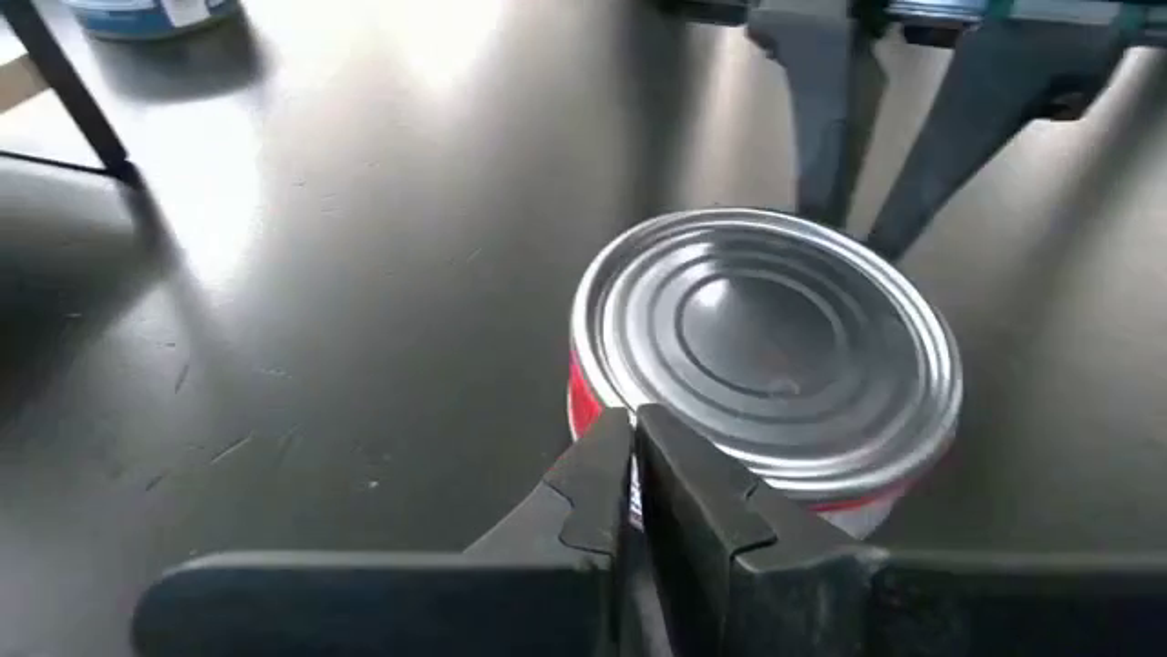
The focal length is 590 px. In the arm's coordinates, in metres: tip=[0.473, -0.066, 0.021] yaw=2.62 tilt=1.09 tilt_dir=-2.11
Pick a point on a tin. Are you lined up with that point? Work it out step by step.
Tin: pixel (770, 356)
Going straight down, the gripper lands at: (631, 508)
Error right in the picture: about 0.028 m
Error up in the picture: about 0.018 m
Picture right, in the arm's axes = (cos(yaw), sin(yaw)) = (cos(2.62), sin(2.62)) = (-0.867, 0.498)
Picture up, in the arm's axes = (-sin(yaw), cos(yaw)) = (-0.498, -0.867)
Move = error right * picture right + error up * picture up = 0.028 * (-0.867, 0.498) + 0.018 * (-0.498, -0.867) = (-0.033, -0.002) m
Target = tip + move = (0.473, -0.066) + (-0.033, -0.002) = (0.440, -0.068) m
Distance to move = sqrt((-0.033)^2 + (-0.002)^2) = 0.033 m
Lined up (within 0.02 m)? 0.033 >= 0.02, so no
